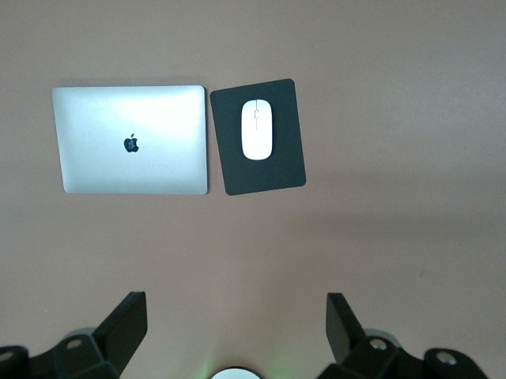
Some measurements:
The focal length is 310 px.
**What does the mouse measure across?
[1] 0.122 m
[2] 0.085 m
[3] 0.041 m
[4] 0.059 m**
4

**How far does the mouse extend at its longest?
[1] 0.191 m
[2] 0.114 m
[3] 0.320 m
[4] 0.068 m**
2

